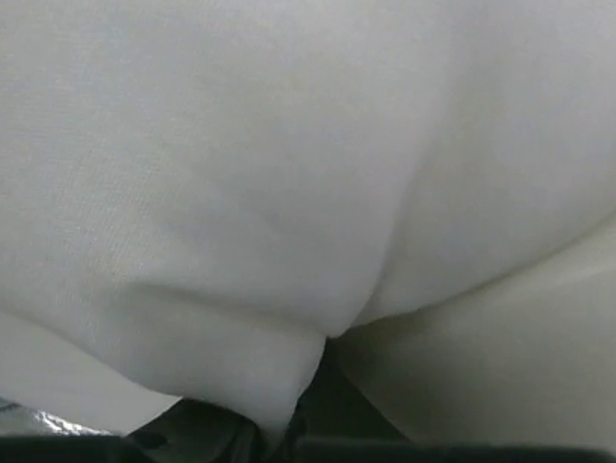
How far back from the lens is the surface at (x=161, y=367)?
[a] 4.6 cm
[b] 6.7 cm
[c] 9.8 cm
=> c
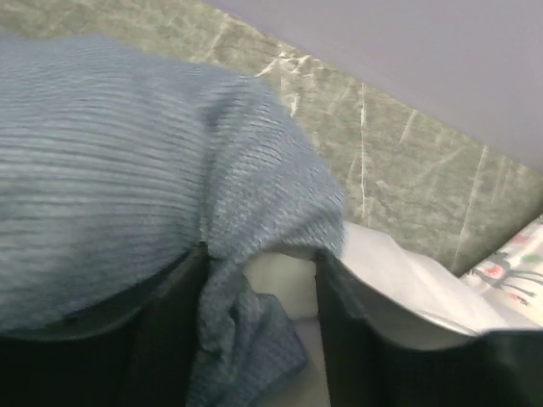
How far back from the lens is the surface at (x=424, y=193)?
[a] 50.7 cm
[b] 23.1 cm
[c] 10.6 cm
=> a
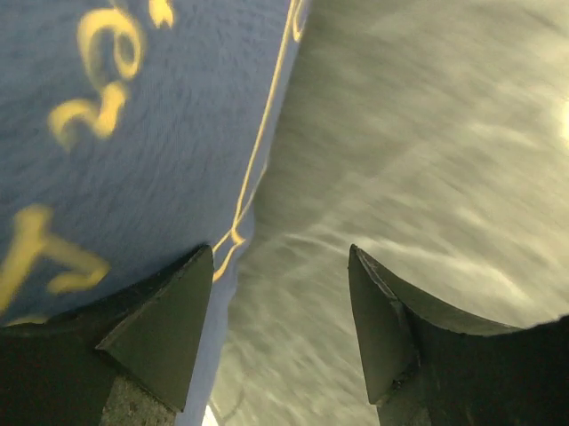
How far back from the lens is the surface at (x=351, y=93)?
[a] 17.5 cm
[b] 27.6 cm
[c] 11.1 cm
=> a
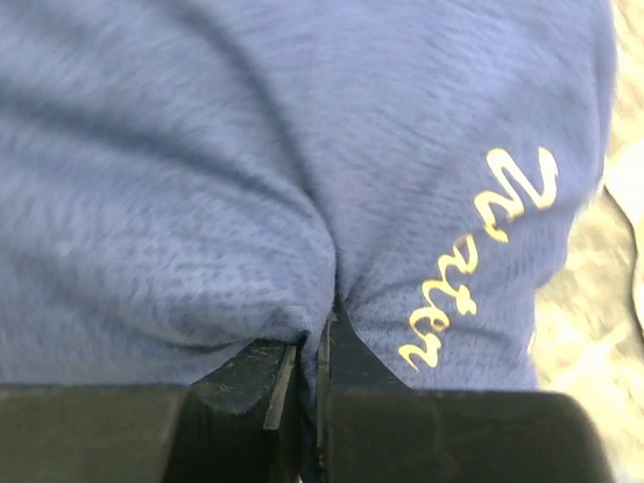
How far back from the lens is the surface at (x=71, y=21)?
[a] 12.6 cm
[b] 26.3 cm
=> a
